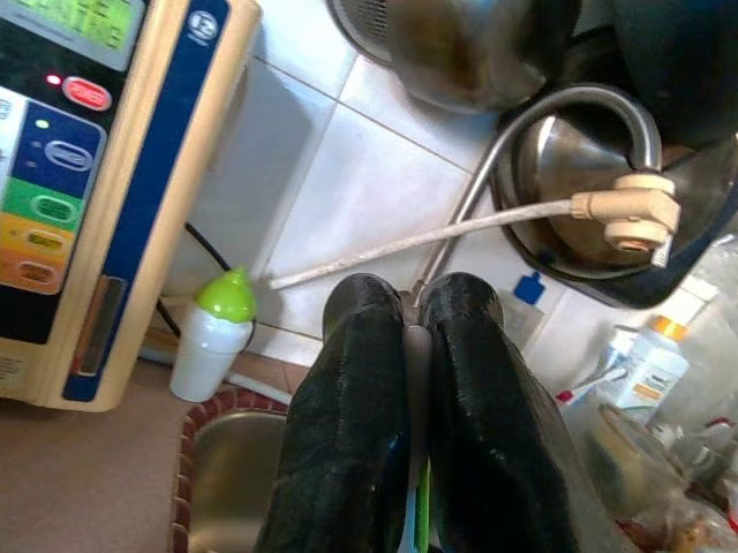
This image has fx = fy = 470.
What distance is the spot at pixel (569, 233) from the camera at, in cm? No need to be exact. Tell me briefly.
Along the camera's viewing axis, the spot at pixel (569, 233) is 48 cm out.
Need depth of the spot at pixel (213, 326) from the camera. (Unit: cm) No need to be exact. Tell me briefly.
The range from the camera to the spot at pixel (213, 326) is 36 cm.
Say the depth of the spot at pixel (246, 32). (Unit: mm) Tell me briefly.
The spot at pixel (246, 32) sits 241 mm from the camera.
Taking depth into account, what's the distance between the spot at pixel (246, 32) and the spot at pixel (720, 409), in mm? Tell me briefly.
The distance from the spot at pixel (246, 32) to the spot at pixel (720, 409) is 872 mm.
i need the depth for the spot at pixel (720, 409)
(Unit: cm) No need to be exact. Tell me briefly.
The camera sees the spot at pixel (720, 409) at a depth of 74 cm.
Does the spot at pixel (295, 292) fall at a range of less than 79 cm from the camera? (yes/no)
Yes.
